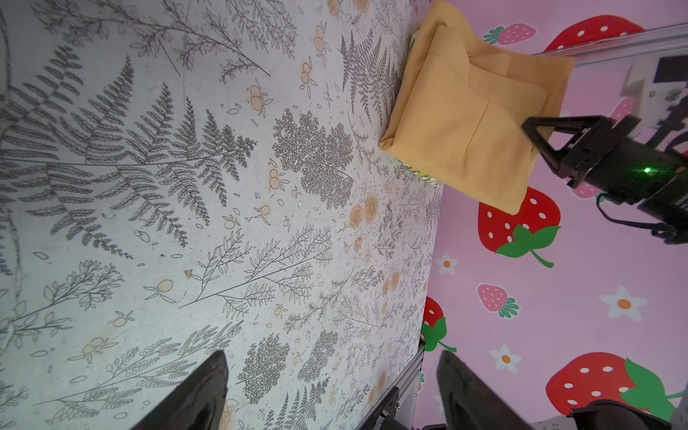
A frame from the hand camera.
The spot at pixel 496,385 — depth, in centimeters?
62.2 cm

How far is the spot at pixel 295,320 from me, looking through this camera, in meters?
0.259 m

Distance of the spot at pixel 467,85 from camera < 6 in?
nope

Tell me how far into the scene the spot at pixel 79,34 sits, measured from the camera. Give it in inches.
4.4 in

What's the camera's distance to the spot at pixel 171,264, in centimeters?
15.6 cm

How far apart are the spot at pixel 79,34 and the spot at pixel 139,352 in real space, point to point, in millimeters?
162 mm

